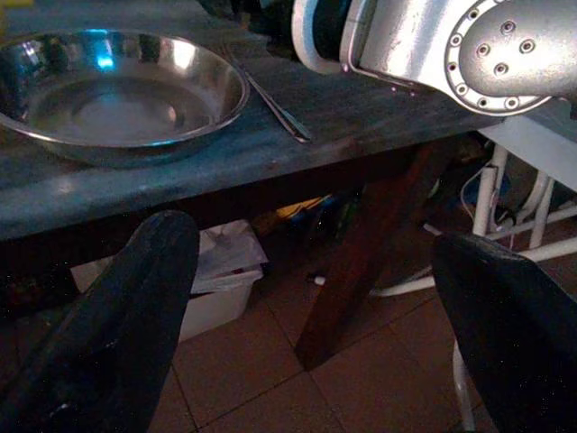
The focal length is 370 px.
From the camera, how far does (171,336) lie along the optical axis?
0.268 ft

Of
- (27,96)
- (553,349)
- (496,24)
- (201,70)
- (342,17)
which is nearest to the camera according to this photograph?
(553,349)

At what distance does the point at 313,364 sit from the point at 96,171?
2.457ft

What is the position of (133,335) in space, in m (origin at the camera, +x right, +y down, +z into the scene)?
(-0.026, 0.020, 0.062)

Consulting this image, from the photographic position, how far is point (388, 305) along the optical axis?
3.359ft

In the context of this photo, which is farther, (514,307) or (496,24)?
(496,24)

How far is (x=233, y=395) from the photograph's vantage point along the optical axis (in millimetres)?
786

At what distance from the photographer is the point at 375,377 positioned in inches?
34.44

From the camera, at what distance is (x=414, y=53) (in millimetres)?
169

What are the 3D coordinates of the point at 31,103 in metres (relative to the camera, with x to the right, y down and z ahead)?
(-0.158, -0.069, 0.223)

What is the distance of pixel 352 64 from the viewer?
19.3 centimetres

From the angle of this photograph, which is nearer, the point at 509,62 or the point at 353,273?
the point at 509,62

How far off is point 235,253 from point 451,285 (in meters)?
0.66

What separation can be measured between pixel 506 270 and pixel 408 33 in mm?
134

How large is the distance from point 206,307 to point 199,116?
0.58 meters

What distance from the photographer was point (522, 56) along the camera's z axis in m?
0.15

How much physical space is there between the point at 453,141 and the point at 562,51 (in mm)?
250

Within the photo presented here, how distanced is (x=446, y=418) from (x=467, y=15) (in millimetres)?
922

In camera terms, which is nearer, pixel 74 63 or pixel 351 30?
pixel 351 30

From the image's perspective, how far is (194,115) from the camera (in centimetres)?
25.4

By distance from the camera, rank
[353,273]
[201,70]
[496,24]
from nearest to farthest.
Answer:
[496,24], [201,70], [353,273]

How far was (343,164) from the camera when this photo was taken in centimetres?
28.9

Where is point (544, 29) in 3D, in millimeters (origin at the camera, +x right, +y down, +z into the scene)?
(100, -73, 144)
